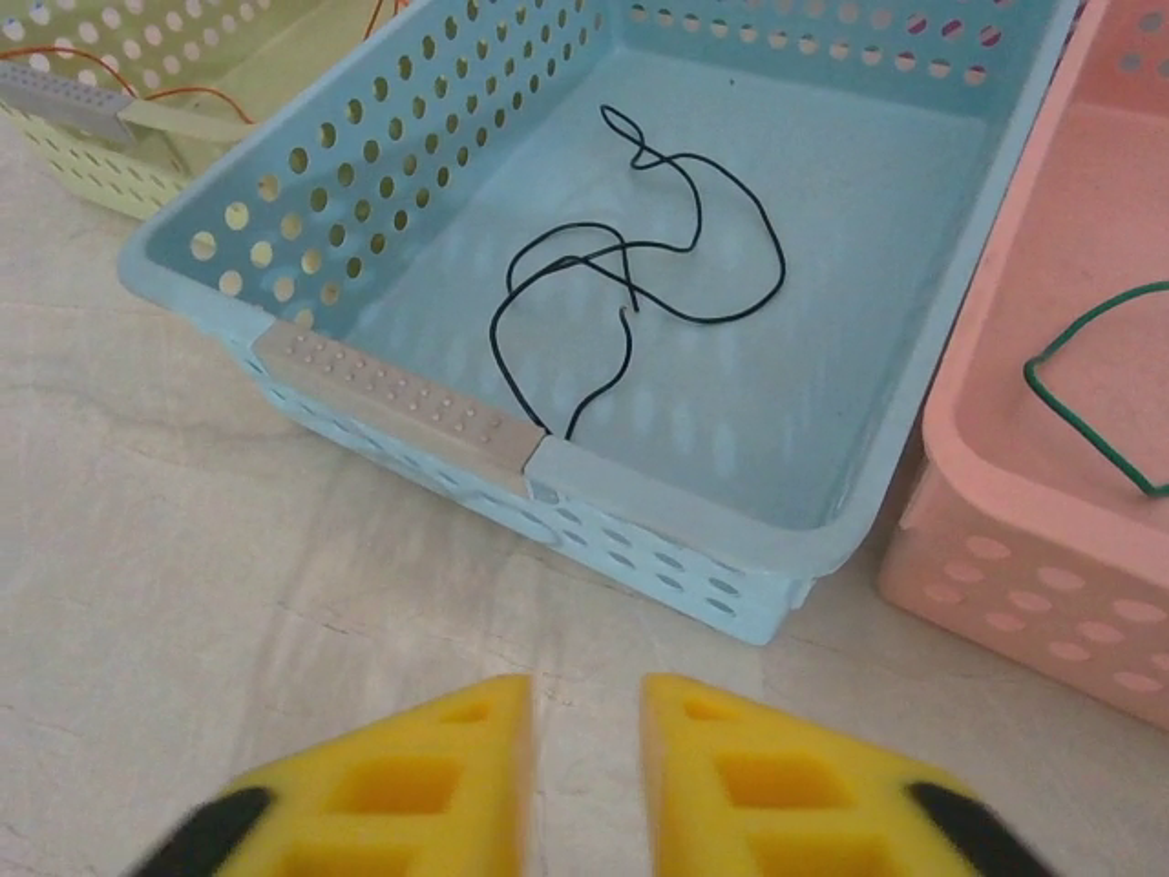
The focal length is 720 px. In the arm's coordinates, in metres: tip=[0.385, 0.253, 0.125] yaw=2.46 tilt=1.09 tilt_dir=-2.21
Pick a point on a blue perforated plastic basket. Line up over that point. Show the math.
Blue perforated plastic basket: pixel (366, 393)
Spot straight below the gripper: (623, 834)
Gap right in the picture: about -0.051 m
Gap up in the picture: about 0.077 m
Picture right, in the arm's axes = (cos(yaw), sin(yaw)) = (cos(2.46), sin(2.46)) = (-0.777, 0.630)
Picture up, in the arm's axes = (-sin(yaw), cos(yaw)) = (-0.630, -0.777)
Move = gap right * picture right + gap up * picture up = -0.051 * (-0.777, 0.630) + 0.077 * (-0.630, -0.777) = (-0.009, -0.092) m
Goal = tip + move = (0.385, 0.253) + (-0.009, -0.092) = (0.376, 0.161) m
Length of the move = sqrt((-0.009)^2 + (-0.092)^2) = 0.092 m
Lined up already (within 0.02 m)? 0.092 >= 0.02, so no
